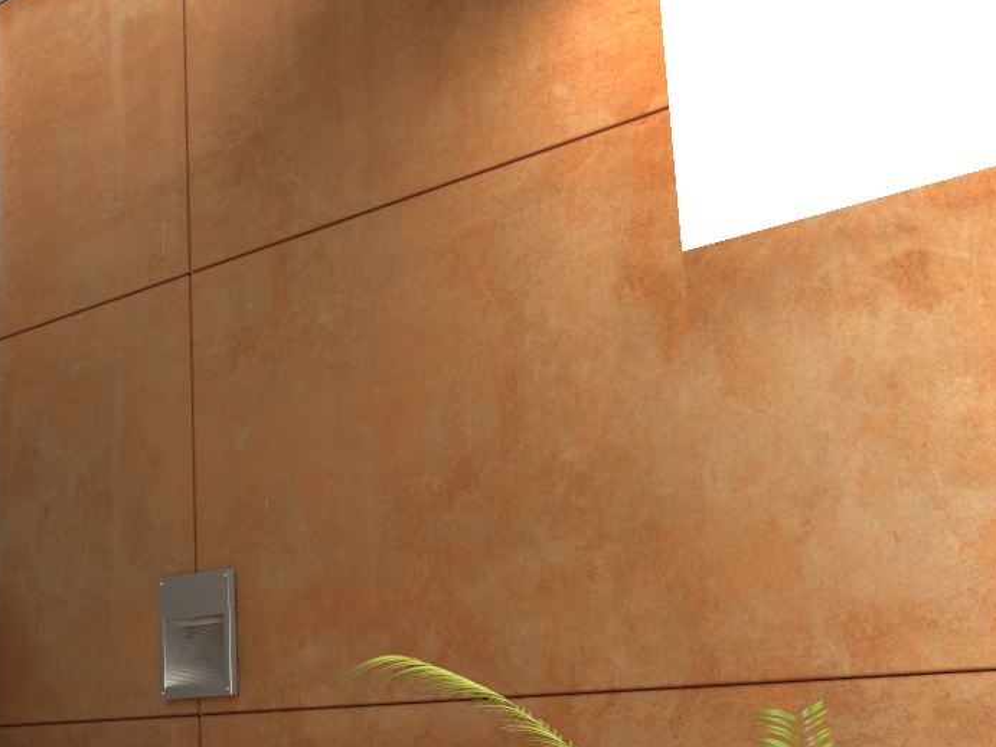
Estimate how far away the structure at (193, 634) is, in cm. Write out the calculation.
Endpoints: (197, 572), (198, 697)
True span ≈ 26.7 cm
Span in the image = √((198 − 197)² + (697 − 572)²) = 125 px
Focal length ≈ 1280 px
Distance from the camera = focal length × true span / span in the image = 1280 × 26.7 / 125 = 273.4 cm
